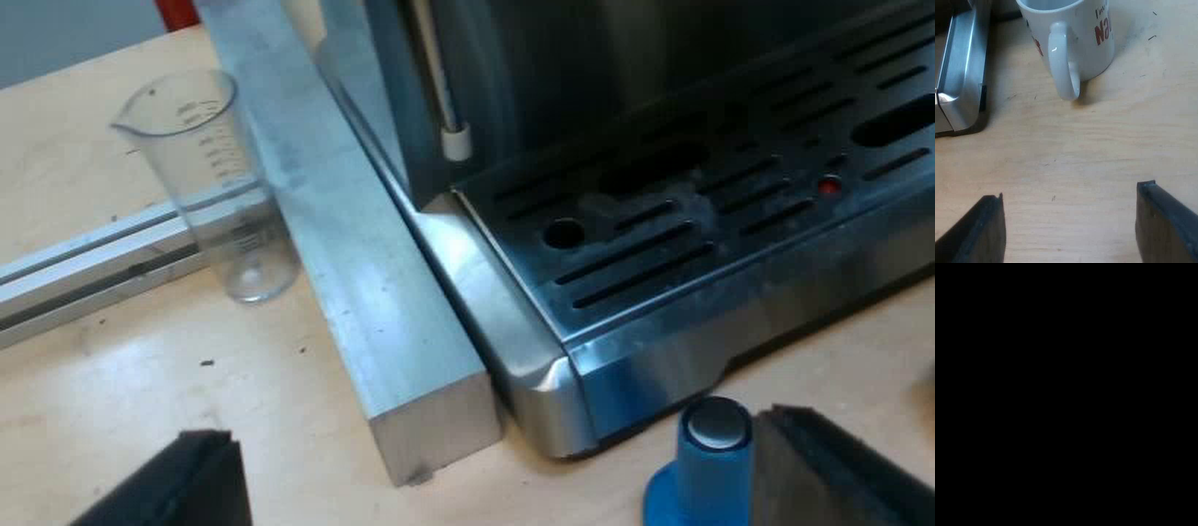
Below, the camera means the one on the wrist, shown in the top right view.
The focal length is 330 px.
Input: Relative to the camera, is the white mug at x=1070, y=33 nearer than point x=1188, y=51? Reply YES or NO.
Output: YES
Input: How far back from the lens is point x=951, y=166? Use inches.
Output: about 13.2 inches
Input: Is the separation between point x=945, y=13 and the camera under 7 inches? Reply YES or NO.
Output: NO
Input: Do you think point x=954, y=78 or point x=1035, y=52 is closer to the camera?
Output: point x=954, y=78
